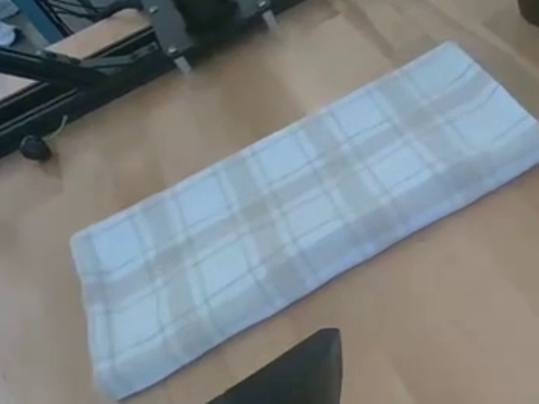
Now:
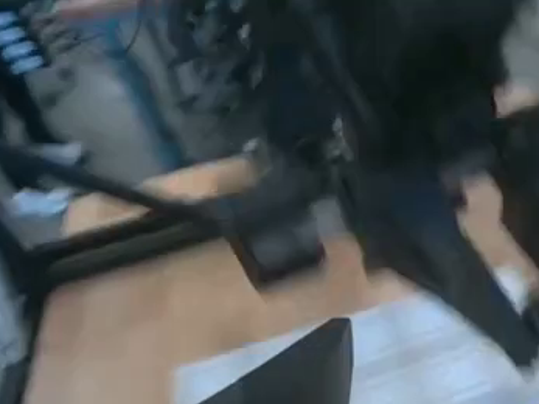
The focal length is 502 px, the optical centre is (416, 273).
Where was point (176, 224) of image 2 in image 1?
[58, 94]
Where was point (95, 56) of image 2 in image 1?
out of view
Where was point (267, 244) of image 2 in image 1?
moved
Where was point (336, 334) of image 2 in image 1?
on the gripper
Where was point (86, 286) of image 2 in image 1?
out of view
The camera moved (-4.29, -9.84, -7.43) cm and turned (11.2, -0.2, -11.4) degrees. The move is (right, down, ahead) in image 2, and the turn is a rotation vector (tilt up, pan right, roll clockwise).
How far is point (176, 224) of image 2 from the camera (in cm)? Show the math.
Same point in image 1: (58, 94)
Lens distortion: too large to triangulate
Depth: about 66.4 cm
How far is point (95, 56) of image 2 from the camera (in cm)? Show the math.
Same point in image 1: out of view, so can't triangulate
Depth: about 167.7 cm
